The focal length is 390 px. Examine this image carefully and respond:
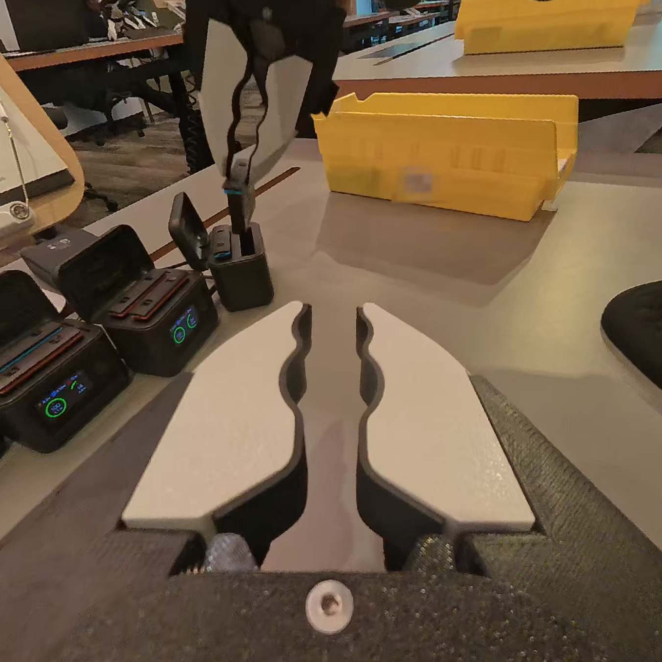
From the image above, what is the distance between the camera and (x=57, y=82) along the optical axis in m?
1.454

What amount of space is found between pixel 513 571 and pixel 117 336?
286 millimetres

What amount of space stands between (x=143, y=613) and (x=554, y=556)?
0.057m

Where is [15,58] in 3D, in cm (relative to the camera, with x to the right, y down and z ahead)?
(-99.8, -85.7, 127.0)

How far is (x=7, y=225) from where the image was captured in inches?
11.32

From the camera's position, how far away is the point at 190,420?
8.1 centimetres

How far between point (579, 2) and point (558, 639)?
902mm

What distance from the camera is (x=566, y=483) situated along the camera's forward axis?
2.69 inches

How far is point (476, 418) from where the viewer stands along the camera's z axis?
0.268ft

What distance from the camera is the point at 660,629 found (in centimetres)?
5.0

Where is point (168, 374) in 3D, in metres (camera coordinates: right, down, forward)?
(-0.121, 0.033, 0.294)

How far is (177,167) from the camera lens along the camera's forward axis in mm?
3112

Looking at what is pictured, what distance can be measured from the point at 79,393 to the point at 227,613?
10.32 inches

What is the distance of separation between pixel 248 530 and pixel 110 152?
174.70 inches

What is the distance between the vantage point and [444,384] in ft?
0.298

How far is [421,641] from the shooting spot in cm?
4.5

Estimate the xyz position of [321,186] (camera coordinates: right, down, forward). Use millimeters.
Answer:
(-14, -209, 574)
